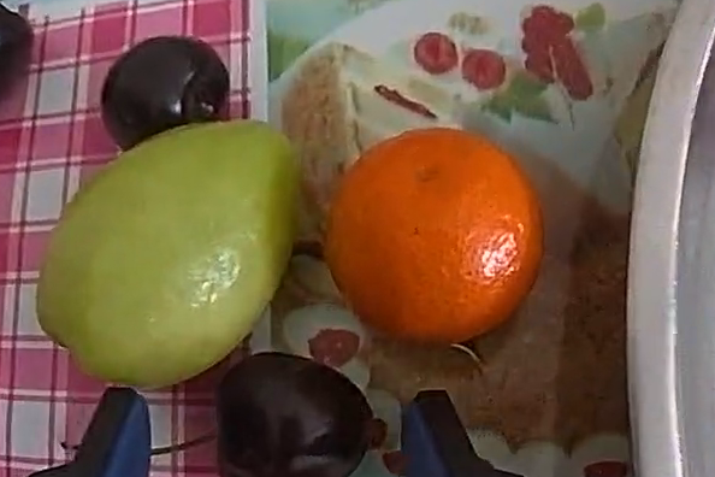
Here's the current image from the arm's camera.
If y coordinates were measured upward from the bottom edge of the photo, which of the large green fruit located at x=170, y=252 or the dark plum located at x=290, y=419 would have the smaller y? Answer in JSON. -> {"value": "the dark plum"}
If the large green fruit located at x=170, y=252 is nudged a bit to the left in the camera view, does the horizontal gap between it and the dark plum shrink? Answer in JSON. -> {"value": "no"}
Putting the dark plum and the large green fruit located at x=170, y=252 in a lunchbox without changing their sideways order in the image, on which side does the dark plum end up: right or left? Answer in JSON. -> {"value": "right"}
